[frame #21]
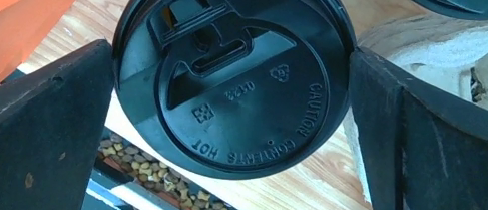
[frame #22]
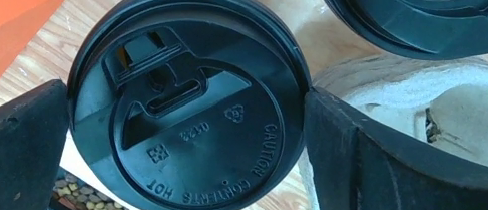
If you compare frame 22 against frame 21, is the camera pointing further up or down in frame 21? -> down
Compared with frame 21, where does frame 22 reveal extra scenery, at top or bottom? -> top
